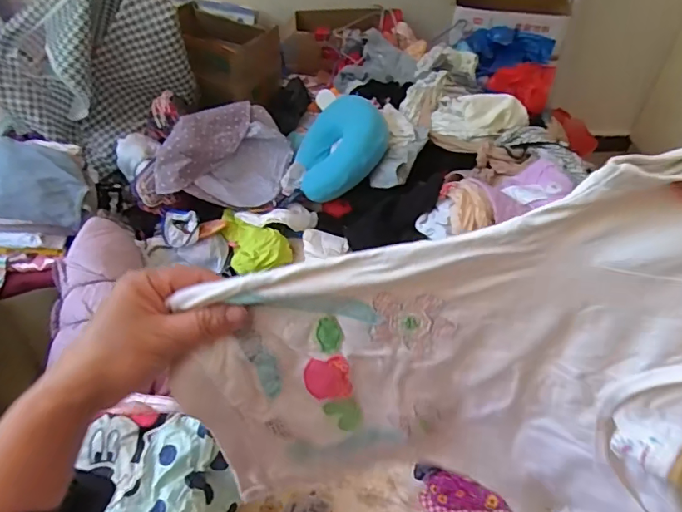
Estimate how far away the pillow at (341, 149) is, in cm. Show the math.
Edges: (299, 189), (379, 110)
Physical span: about 29.3 cm
Span in pixels = sqrt((379 - 299)^2 + (189 - 110)^2) = 112 px
Focal length: about 490 px
Distance = focal length * physical span / span in pixels = 490 * 29.3 / 112 = 128.2 cm
